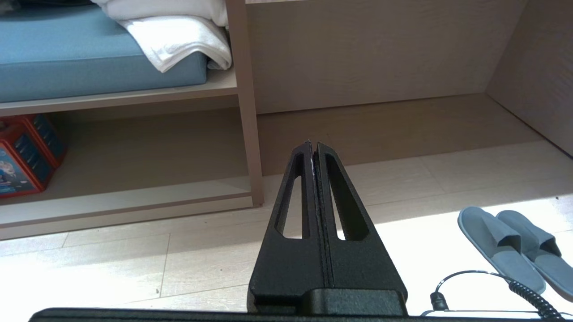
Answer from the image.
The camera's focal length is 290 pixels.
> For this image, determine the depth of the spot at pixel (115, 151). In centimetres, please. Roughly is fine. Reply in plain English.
The range from the camera to the spot at pixel (115, 151) is 104cm.
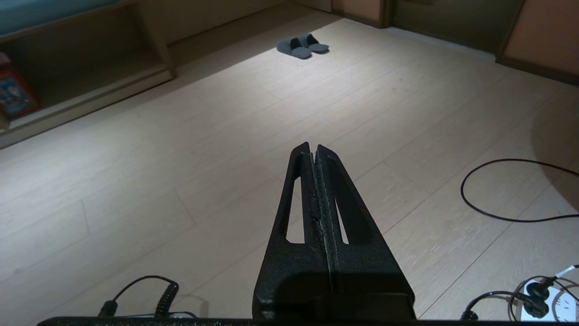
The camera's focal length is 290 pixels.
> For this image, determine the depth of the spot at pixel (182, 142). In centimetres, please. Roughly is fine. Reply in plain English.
The range from the camera to the spot at pixel (182, 142) is 124cm.
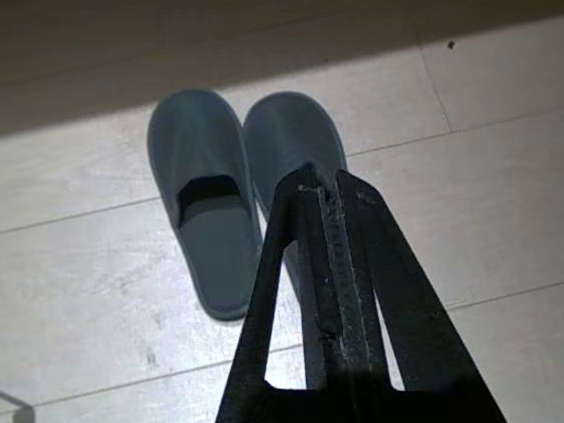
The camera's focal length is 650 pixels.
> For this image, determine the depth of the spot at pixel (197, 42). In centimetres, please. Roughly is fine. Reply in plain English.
The range from the camera to the spot at pixel (197, 42) is 82cm.
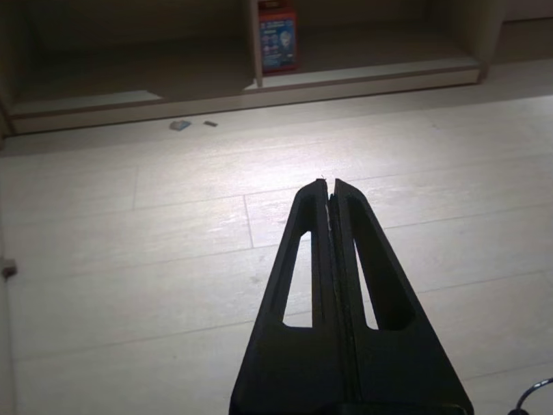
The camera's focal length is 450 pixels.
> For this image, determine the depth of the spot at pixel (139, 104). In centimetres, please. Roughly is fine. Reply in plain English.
The range from the camera to the spot at pixel (139, 104) is 144cm.
